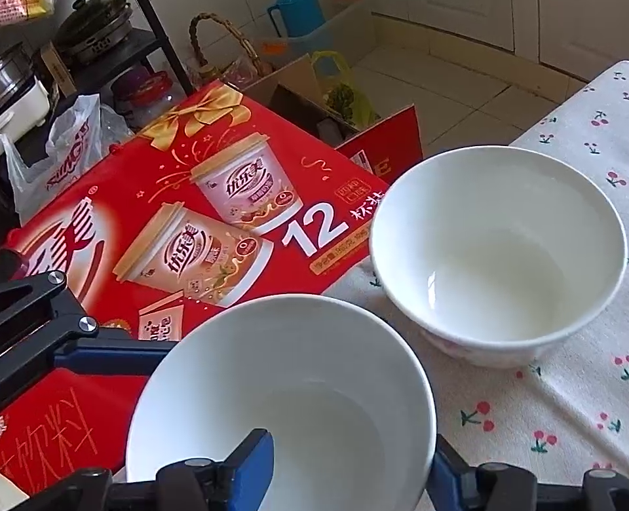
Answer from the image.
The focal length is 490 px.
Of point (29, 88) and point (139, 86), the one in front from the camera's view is point (29, 88).
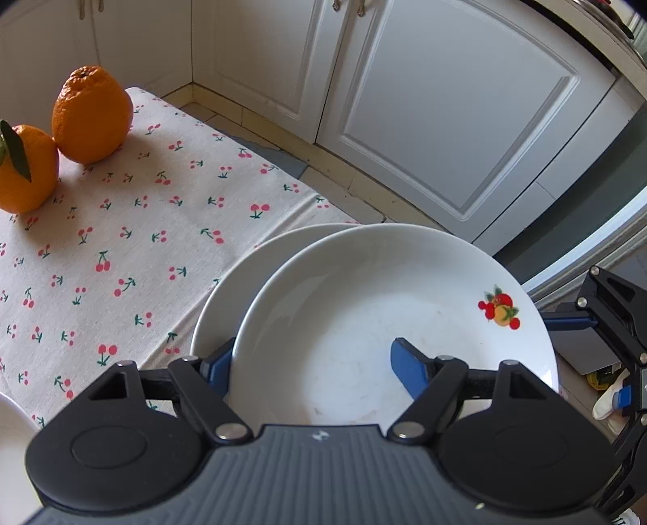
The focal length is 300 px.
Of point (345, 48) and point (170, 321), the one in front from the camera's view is point (170, 321).
